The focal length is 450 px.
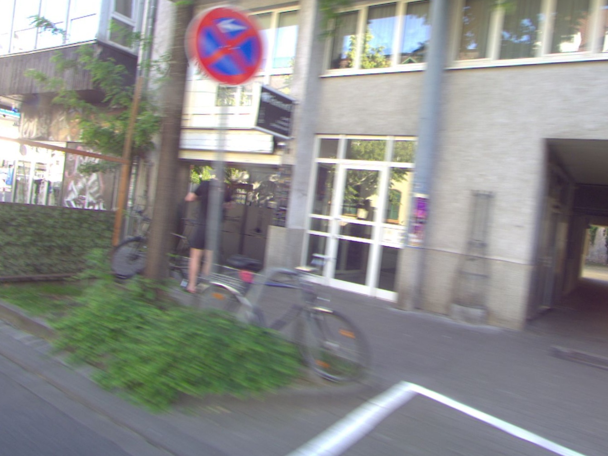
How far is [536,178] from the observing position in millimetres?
6521

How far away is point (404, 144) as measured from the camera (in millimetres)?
8806

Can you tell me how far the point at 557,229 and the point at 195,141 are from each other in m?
8.14

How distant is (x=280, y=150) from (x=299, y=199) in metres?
1.03

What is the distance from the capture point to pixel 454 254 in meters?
7.23

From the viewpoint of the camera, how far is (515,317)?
6.59m

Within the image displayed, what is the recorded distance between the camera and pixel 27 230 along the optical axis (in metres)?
6.17

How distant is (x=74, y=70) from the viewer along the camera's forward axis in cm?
1119

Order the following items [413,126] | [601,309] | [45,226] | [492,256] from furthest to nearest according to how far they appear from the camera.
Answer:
[601,309] → [413,126] → [492,256] → [45,226]

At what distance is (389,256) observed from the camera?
12768 millimetres

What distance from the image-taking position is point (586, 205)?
10267mm

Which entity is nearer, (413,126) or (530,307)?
(530,307)

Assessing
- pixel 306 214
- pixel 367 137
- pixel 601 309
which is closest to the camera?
pixel 367 137

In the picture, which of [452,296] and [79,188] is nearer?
[452,296]

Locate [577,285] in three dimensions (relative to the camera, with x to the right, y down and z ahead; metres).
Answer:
(9.45, 1.91, 14.45)

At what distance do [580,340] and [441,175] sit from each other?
328cm

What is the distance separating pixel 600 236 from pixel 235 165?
49.3 meters

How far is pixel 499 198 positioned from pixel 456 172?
0.84 meters

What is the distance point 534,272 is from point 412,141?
3031 millimetres

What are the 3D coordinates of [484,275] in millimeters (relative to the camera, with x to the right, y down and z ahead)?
(2902, 730, 6919)

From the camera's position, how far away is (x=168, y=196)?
4737mm

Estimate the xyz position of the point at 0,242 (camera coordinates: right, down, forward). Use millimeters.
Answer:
(-3657, 167, 5919)

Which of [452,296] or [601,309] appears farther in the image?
[601,309]
